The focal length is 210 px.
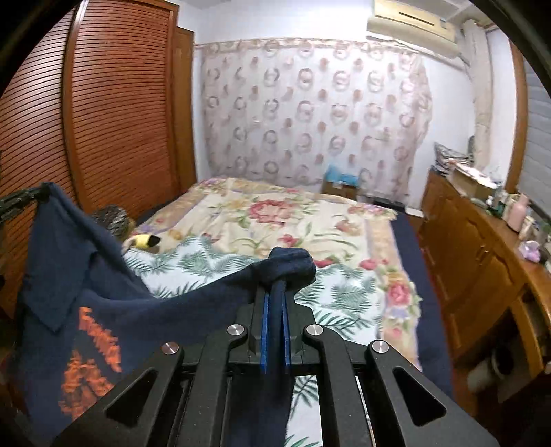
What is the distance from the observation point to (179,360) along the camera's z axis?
6.1 centimetres

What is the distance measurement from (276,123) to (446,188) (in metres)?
1.626

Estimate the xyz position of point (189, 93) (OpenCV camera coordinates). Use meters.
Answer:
(-0.815, -1.375, 1.630)

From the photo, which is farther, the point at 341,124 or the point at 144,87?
the point at 341,124

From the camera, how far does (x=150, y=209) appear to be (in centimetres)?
115.6

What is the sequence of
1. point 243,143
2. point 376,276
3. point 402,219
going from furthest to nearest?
point 243,143 > point 402,219 > point 376,276

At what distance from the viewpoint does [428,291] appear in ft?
1.943

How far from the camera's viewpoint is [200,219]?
1048 mm

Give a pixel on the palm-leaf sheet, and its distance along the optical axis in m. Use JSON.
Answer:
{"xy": [344, 295], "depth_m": 0.579}

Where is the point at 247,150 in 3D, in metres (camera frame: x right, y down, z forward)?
(-0.276, -0.863, 2.058)

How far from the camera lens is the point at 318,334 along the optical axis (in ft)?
0.244

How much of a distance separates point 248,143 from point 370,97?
4.149ft

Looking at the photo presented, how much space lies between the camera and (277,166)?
2.050 metres

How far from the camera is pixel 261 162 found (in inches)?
81.86

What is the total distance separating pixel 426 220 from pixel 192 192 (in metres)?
1.985

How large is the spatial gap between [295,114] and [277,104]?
7.92 inches

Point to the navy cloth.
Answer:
[291, 266]

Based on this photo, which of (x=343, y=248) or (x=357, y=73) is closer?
(x=343, y=248)

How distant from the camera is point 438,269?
1.284 m
